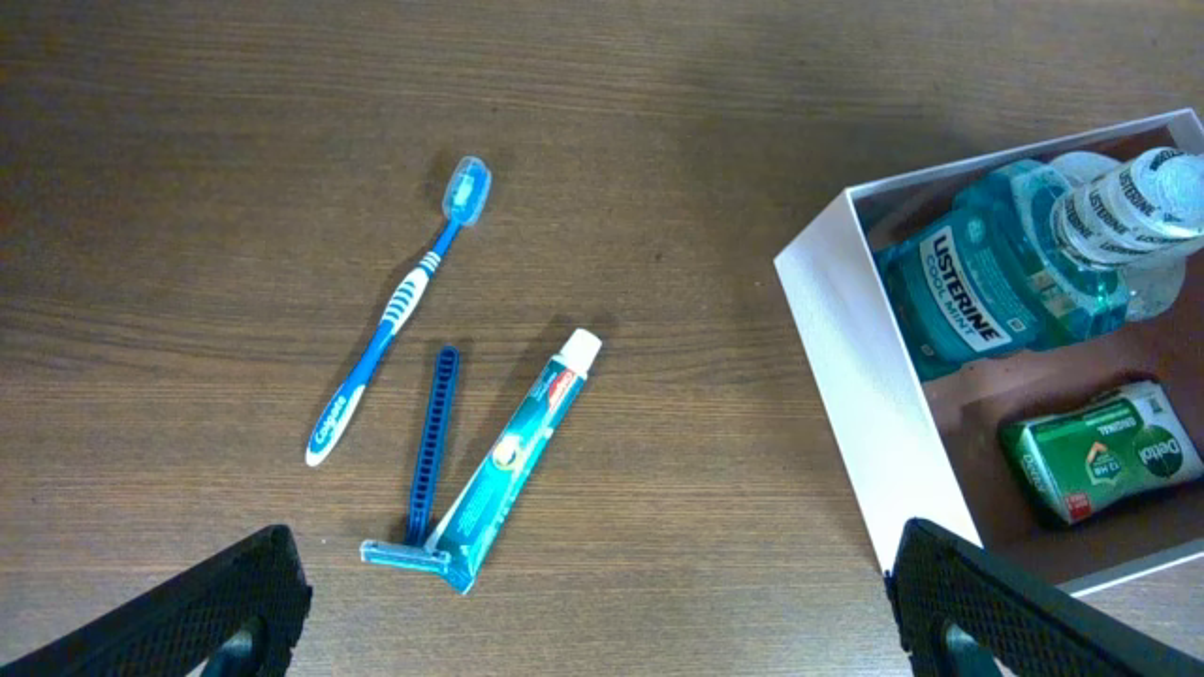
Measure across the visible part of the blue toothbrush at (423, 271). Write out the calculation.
True size ≈ 18.5 cm
Edges: (317, 465), (483, 164)
Size in the image = √((483 − 317)² + (465 − 164)²) = 344 px
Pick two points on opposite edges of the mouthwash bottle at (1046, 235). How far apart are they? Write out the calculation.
True size ≈ 7.4 cm
Edges: (1028, 161), (1074, 343)
Size in the image = √((1074 − 1028)² + (343 − 161)²) = 188 px
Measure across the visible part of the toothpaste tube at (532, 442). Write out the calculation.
True size ≈ 13.4 cm
Edges: (438, 573), (596, 355)
Size in the image = √((596 − 438)² + (573 − 355)²) = 269 px
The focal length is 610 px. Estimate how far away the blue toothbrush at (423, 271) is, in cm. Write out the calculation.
Depth = focal length × true size ÷ size in the image = 610 × 18.5 ÷ 344 = 32.8 cm
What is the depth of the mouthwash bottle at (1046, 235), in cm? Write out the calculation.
Depth = focal length × true size ÷ size in the image = 610 × 7.4 ÷ 188 = 24.0 cm
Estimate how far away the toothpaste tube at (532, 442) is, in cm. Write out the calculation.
Depth = focal length × true size ÷ size in the image = 610 × 13.4 ÷ 269 = 30.4 cm
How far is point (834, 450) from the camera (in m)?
0.34
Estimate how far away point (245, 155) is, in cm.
35.6
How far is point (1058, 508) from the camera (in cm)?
31.8
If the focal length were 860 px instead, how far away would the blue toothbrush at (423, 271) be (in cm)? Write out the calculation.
Depth = focal length × true size ÷ size in the image = 860 × 18.5 ÷ 344 = 46.2 cm
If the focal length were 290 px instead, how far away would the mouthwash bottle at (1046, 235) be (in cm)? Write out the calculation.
Depth = focal length × true size ÷ size in the image = 290 × 7.4 ÷ 188 = 11.4 cm
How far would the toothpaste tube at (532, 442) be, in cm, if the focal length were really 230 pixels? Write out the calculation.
Depth = focal length × true size ÷ size in the image = 230 × 13.4 ÷ 269 = 11.5 cm
